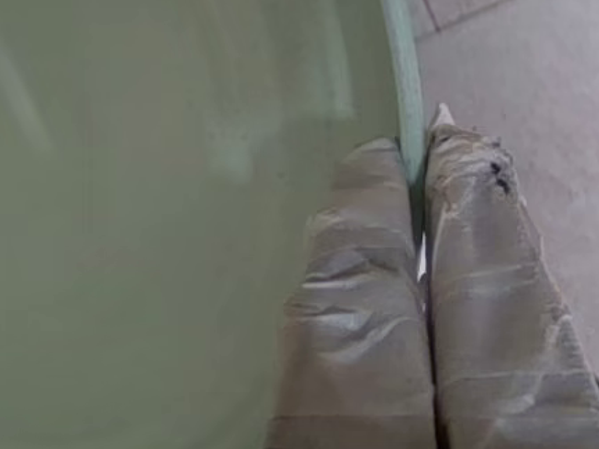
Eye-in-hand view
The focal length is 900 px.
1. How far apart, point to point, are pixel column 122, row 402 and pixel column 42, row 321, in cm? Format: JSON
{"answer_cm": 2.4}
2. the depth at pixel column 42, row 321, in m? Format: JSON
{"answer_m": 0.192}
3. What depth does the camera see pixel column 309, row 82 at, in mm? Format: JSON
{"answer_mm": 154}
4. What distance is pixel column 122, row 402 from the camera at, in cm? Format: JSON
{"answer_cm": 18.8}
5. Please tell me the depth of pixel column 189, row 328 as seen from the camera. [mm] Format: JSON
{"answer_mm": 180}
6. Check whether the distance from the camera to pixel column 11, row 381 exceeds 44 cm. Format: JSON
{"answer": false}
